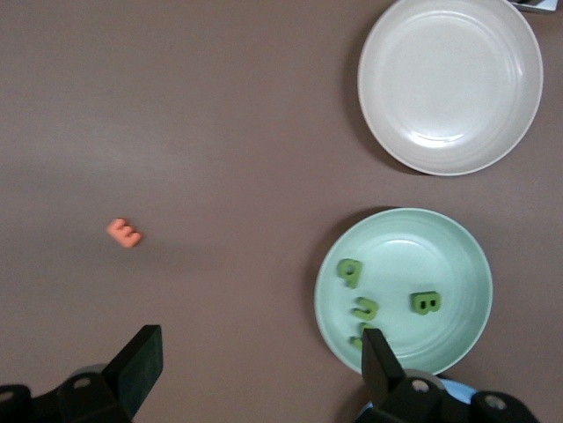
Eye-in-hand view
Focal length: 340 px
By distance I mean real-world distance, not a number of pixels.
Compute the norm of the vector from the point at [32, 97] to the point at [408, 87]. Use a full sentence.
The 3D distance between the point at [32, 97] and the point at [408, 87] comes to 412 millimeters.
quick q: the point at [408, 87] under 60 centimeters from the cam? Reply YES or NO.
YES
